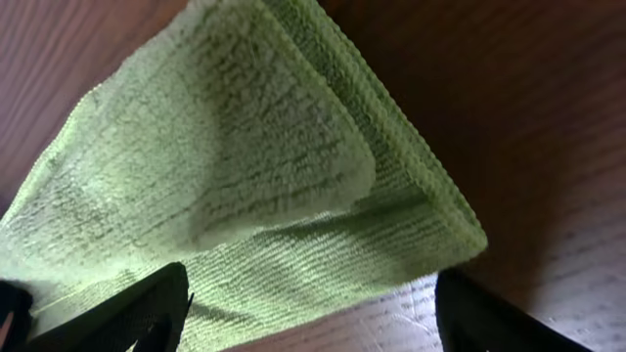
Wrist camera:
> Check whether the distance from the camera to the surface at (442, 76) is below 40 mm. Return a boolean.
False
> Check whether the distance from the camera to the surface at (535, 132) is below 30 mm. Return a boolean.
False
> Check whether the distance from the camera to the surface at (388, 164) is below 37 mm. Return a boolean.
False
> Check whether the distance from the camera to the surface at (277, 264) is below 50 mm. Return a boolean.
False
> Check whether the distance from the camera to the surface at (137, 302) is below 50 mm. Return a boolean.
False
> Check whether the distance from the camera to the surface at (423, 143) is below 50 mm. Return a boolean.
False
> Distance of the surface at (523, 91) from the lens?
80 mm
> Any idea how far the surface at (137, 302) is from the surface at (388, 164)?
69 mm
